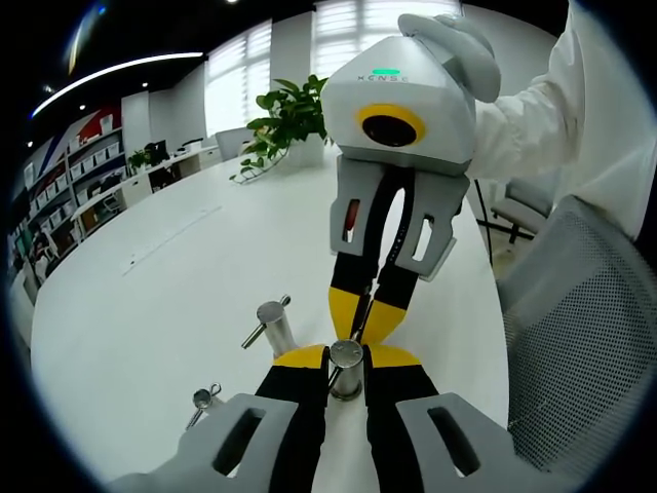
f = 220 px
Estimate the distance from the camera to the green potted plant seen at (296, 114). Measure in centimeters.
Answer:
roughly 61.0 cm
